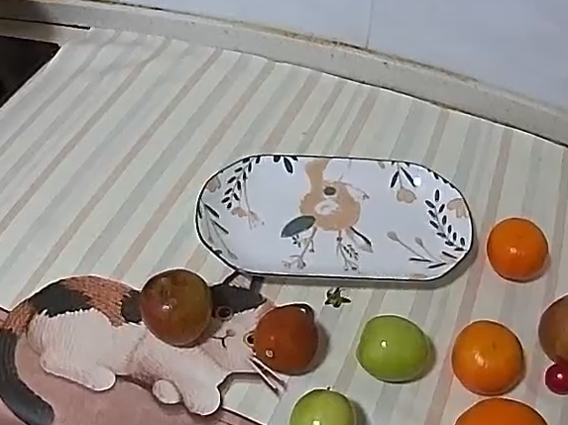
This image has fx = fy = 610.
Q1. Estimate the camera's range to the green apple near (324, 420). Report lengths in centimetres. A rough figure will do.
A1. The green apple near (324, 420) sits about 45 cm away.

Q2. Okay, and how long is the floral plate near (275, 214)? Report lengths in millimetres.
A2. Around 277 mm long.

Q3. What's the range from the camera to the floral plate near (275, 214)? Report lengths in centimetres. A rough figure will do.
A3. 61 cm or so.

